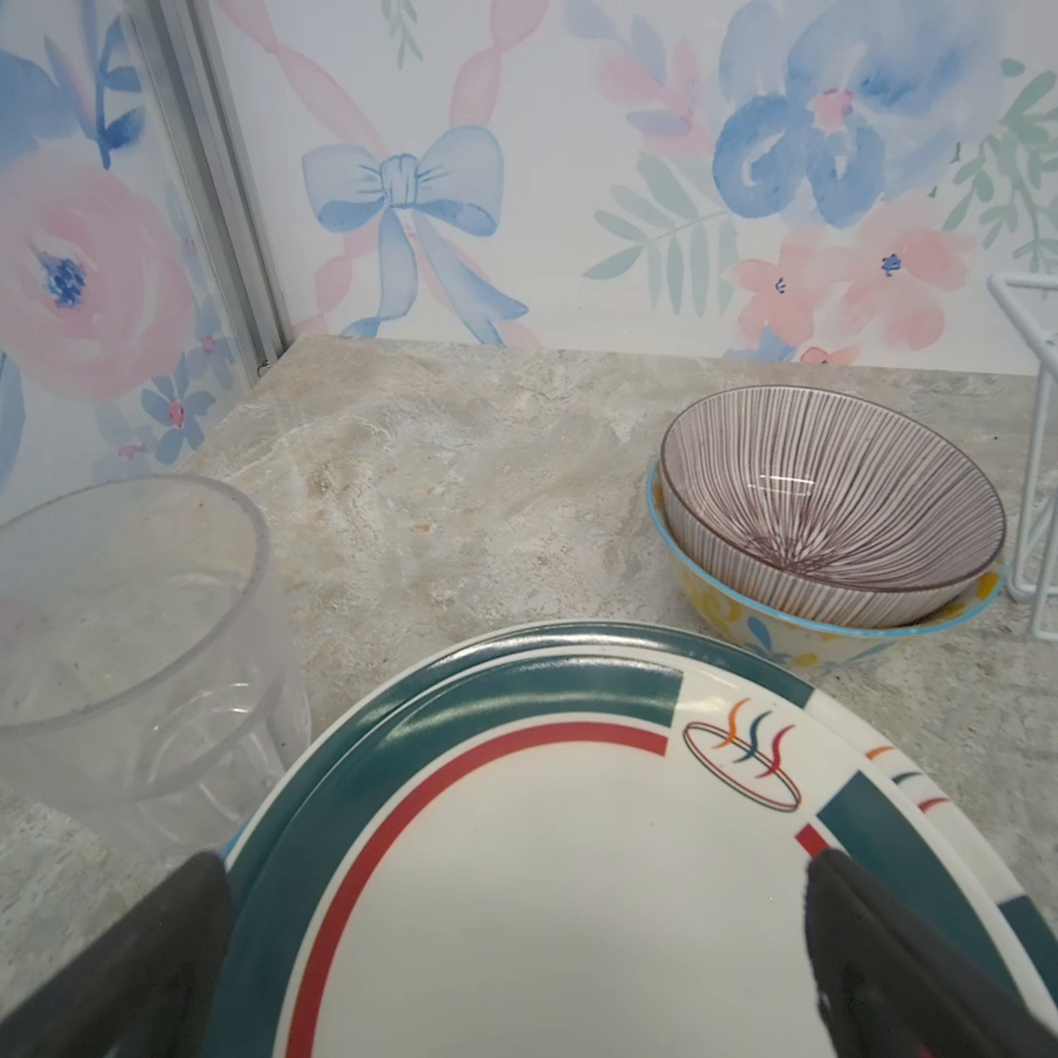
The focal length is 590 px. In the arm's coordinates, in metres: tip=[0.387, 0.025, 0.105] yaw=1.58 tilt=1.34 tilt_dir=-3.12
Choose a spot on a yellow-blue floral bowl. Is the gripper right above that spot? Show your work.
Yellow-blue floral bowl: pixel (768, 632)
Spot straight below the gripper: (522, 1015)
Gap right in the image: about 0.084 m
Gap up in the image: about 0.093 m
Image right, in the arm's axes = (cos(yaw), sin(yaw)) = (cos(1.58), sin(1.58)) = (-0.009, 1.000)
Image up, in the arm's axes = (-sin(yaw), cos(yaw)) = (-1.000, -0.009)
Move = gap right * image right + gap up * image up = 0.084 * (-0.009, 1.000) + 0.093 * (-1.000, -0.009) = (-0.094, 0.083) m
Goal = tip + move = (0.387, 0.025) + (-0.094, 0.083) = (0.293, 0.108) m
Distance to move = sqrt((-0.094)^2 + 0.083^2) = 0.125 m
Lined up (within 0.02 m)? 0.125 >= 0.02, so no
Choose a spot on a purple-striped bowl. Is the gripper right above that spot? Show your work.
Purple-striped bowl: pixel (830, 513)
Spot straight below the gripper: (522, 1015)
Gap right in the image: about 0.138 m
Gap up in the image: about 0.165 m
Image right, in the arm's axes = (cos(yaw), sin(yaw)) = (cos(1.58), sin(1.58)) = (-0.009, 1.000)
Image up, in the arm's axes = (-sin(yaw), cos(yaw)) = (-1.000, -0.009)
Move = gap right * image right + gap up * image up = 0.138 * (-0.009, 1.000) + 0.165 * (-1.000, -0.009) = (-0.166, 0.137) m
Goal = tip + move = (0.387, 0.025) + (-0.166, 0.137) = (0.221, 0.162) m
Distance to move = sqrt((-0.166)^2 + 0.137^2) = 0.215 m
Lined up (within 0.02 m)? 0.215 >= 0.02, so no
